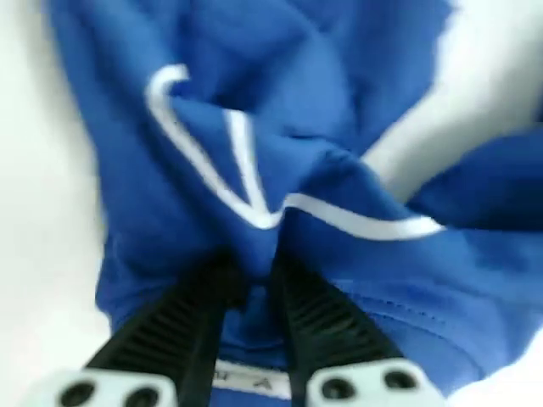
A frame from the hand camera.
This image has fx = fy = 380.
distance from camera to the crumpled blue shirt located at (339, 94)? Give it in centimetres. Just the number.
11.5
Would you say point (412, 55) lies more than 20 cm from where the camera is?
nope
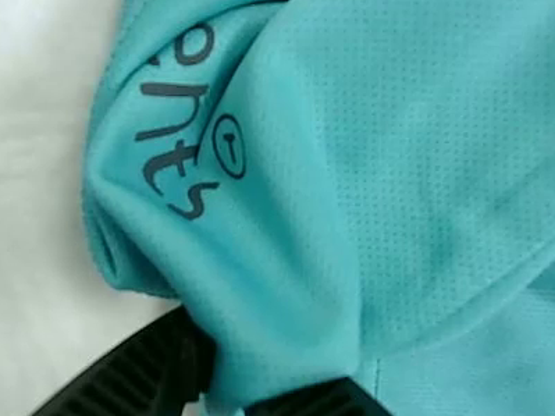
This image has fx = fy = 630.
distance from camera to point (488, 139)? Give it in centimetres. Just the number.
12.8
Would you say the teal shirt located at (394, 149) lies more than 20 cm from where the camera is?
nope
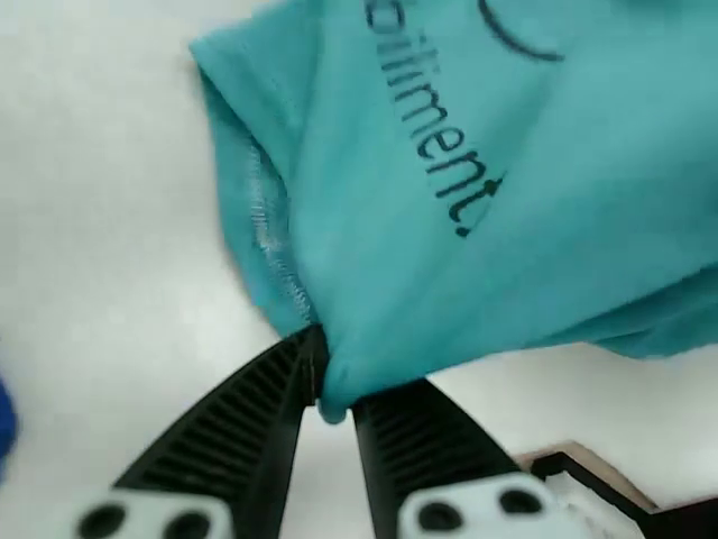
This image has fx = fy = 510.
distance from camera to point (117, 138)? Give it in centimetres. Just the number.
20.3
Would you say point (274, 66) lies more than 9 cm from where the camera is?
yep
